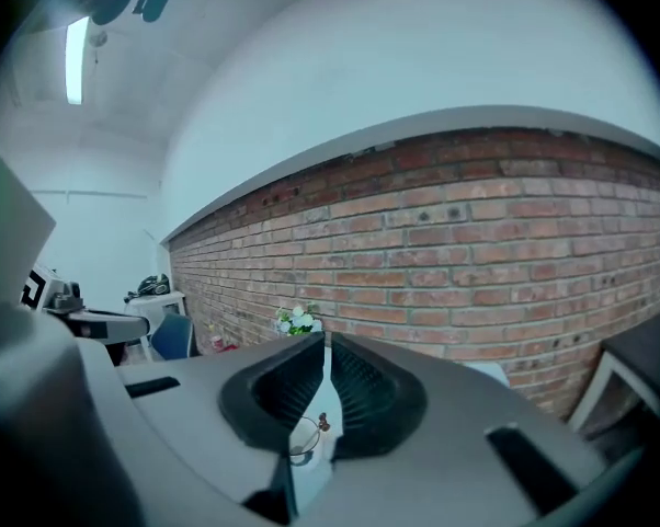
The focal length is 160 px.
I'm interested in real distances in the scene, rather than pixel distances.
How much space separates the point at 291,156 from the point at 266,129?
20.4 cm

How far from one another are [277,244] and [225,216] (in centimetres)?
51.8

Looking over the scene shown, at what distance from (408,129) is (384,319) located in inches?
21.61

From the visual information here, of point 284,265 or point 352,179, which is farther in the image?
point 284,265

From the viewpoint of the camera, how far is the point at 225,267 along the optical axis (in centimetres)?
94.0

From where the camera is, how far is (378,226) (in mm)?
484

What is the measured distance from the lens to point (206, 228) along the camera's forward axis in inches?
41.54

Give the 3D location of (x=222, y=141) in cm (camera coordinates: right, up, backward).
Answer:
(-57.2, 63.8, -65.2)

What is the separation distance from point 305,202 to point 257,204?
30.2 cm

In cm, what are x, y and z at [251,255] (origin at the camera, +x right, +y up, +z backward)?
(-39.6, 3.6, -78.8)

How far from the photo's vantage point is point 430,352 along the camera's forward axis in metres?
0.44

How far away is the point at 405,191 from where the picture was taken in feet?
1.42

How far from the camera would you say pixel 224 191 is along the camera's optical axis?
0.65 meters

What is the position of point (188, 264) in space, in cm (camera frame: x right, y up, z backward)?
(-141.5, -2.7, -135.2)

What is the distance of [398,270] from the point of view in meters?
0.47

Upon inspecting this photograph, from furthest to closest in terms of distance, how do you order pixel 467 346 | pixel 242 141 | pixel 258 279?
1. pixel 258 279
2. pixel 242 141
3. pixel 467 346

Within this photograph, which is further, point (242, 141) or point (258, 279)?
point (258, 279)

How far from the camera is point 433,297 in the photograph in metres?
0.43

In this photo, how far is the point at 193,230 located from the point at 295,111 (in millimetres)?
1381

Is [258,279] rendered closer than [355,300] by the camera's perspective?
No

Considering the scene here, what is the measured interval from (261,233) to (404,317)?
681 mm

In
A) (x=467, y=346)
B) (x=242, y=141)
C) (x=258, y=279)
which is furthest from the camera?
(x=258, y=279)

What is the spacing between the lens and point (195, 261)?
1.22 m
